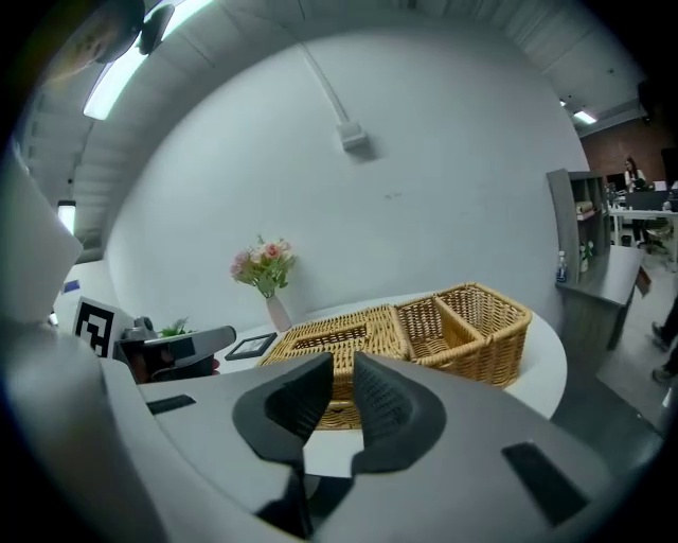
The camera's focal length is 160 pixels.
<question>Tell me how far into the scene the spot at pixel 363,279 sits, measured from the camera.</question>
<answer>roughly 23.9 in</answer>
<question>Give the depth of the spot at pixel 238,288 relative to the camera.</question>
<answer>roughly 26.2 in</answer>
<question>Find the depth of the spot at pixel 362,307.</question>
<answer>roughly 21.1 in</answer>
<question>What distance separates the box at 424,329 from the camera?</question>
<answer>roughly 9.4 in</answer>
